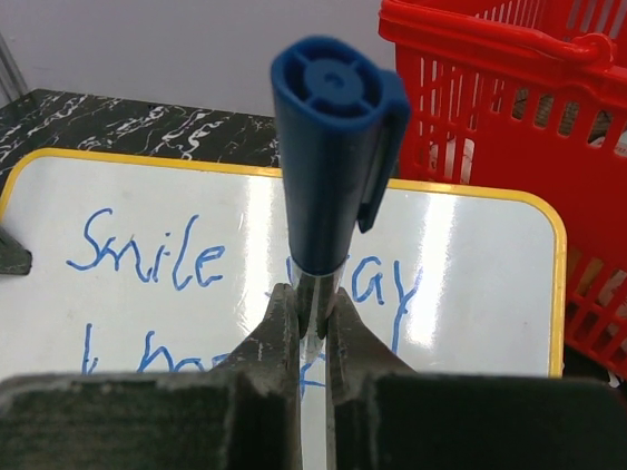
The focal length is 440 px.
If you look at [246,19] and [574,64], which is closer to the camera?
[574,64]

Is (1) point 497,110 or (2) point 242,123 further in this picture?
(2) point 242,123

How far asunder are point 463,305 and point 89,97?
2.533ft

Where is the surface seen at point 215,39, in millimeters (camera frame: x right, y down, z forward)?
(-144, -286, 644)

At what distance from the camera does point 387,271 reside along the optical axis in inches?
9.14

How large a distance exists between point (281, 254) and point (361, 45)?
44.4cm

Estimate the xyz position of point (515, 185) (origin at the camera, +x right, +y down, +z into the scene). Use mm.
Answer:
(145, -35, 310)

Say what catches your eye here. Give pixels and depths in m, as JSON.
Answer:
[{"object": "blue cap", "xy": [327, 139], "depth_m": 0.048}, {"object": "board", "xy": [483, 283], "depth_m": 0.222}]

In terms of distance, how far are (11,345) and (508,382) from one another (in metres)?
0.306

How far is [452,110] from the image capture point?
1.062 ft

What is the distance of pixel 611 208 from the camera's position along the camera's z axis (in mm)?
267

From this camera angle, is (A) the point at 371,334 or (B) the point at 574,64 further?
(B) the point at 574,64

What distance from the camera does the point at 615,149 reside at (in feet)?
0.813

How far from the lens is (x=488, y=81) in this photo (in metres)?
0.276

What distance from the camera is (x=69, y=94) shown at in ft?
2.564

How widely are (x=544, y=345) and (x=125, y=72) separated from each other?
0.744 m

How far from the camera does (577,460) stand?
2.9cm

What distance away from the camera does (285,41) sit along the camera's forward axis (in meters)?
0.616
